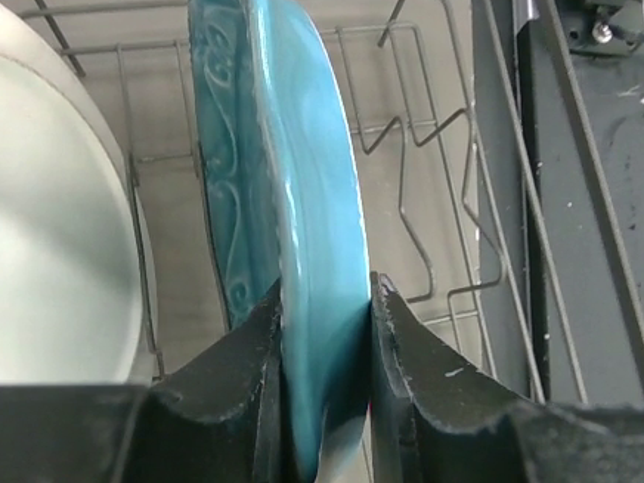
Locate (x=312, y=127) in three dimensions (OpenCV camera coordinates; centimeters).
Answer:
(-0.2, -2.3, 11.7)

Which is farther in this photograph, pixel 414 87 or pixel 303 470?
pixel 414 87

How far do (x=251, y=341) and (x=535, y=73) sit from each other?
12.89 inches

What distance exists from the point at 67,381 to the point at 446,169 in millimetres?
234

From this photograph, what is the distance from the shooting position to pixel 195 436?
4.4cm

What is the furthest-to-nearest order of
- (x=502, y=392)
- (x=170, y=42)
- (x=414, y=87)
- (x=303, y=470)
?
(x=414, y=87) > (x=170, y=42) > (x=303, y=470) > (x=502, y=392)

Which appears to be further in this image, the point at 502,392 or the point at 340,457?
the point at 340,457

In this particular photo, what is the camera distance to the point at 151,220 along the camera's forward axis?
30.7 cm

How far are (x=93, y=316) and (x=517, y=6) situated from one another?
328 mm

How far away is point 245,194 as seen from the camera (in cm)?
17.6

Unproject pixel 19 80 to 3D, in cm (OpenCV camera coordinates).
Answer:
(-10.5, -5.6, 19.9)

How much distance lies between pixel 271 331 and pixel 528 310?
276 mm

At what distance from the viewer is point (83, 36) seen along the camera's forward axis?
31.6 cm

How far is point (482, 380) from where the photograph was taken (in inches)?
3.24

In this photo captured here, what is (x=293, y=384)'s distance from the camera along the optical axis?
10.5 cm

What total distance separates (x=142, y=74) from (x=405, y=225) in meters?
0.171

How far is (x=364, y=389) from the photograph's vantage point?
121 millimetres

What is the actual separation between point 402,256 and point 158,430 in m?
0.293

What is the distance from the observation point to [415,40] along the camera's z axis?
1.158 feet

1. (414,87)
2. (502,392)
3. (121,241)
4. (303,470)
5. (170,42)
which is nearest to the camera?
(502,392)

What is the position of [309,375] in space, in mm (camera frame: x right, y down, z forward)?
(-2, 24, 107)

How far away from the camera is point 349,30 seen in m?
0.344

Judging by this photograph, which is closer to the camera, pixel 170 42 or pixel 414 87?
pixel 170 42
